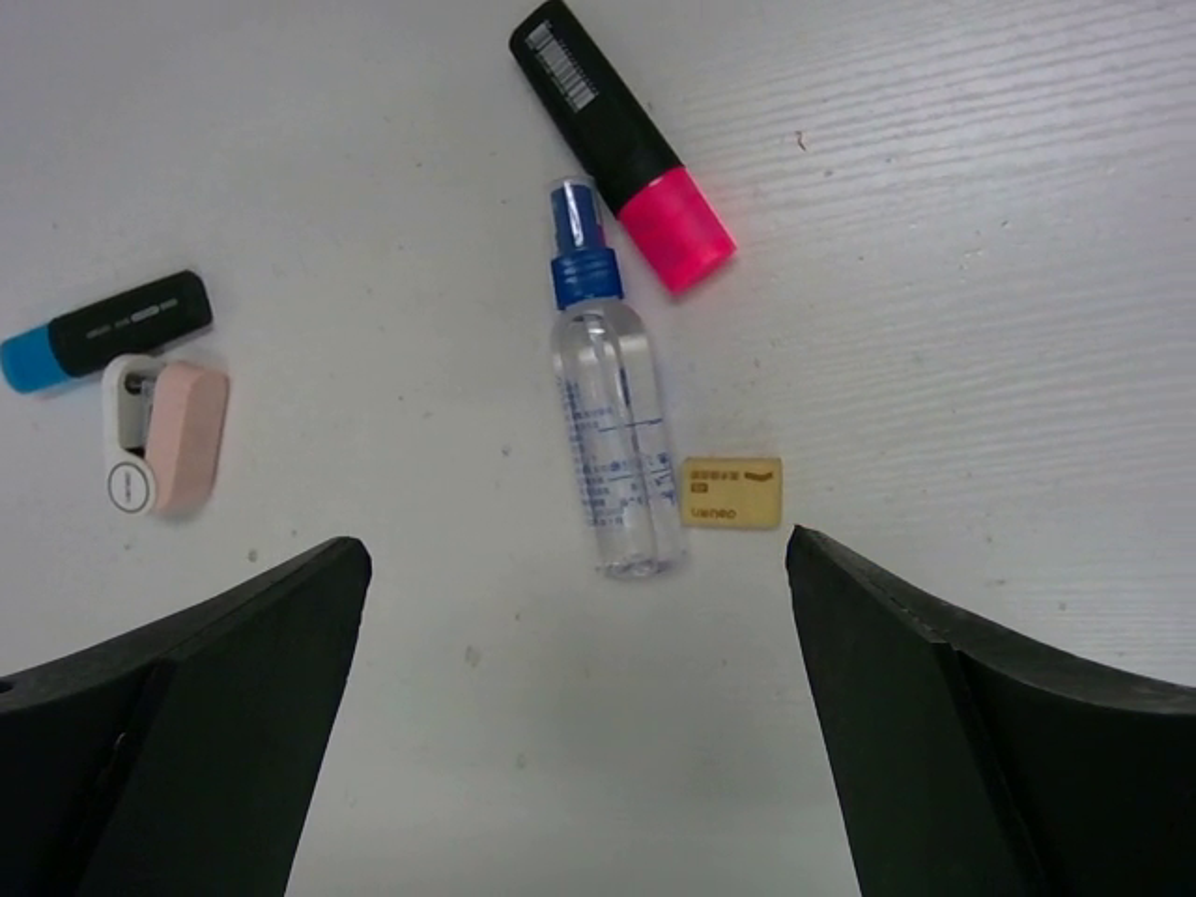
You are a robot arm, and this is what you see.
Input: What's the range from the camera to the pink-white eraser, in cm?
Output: 29.2
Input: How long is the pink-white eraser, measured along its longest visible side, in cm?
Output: 6.1
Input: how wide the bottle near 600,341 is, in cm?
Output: 3.2
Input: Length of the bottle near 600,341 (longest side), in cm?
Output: 13.3
